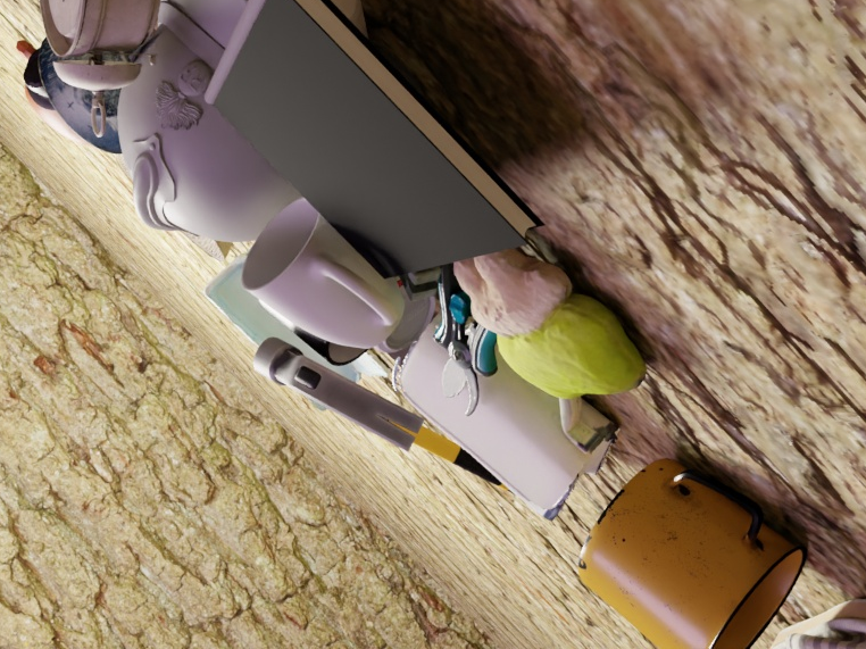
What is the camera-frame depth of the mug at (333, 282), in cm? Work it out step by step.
Edges: (262, 231), (382, 344)
Physical size across the line of sight ≈ 10.1 cm
Apparent size = √((382 - 262)² + (344 - 231)²) = 165 px
Focal length ≈ 1040 px
Distance = focal length · physical size / apparent size = 1040 · 10.1 / 165 = 63.7 cm
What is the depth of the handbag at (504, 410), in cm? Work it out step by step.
Edges: (426, 329), (593, 472)
Physical size across the line of sight ≈ 14.9 cm
Apparent size = √((593 - 426)² + (472 - 329)²) = 220 px
Distance = focal length · physical size / apparent size = 1040 · 14.9 / 220 = 70.4 cm
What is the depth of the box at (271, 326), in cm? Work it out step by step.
Edges: (218, 274), (360, 381)
Physical size across the line of sight ≈ 19.3 cm
Apparent size = √((360 - 218)² + (381 - 274)²) = 178 px
Distance = focal length · physical size / apparent size = 1040 · 19.3 / 178 = 112.8 cm
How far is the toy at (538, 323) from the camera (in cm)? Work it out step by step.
Edges: (464, 259), (624, 392)
Physical size across the line of sight ≈ 11.5 cm
Apparent size = √((624 - 464)² + (392 - 259)²) = 208 px
Distance = focal length · physical size / apparent size = 1040 · 11.5 / 208 = 57.5 cm
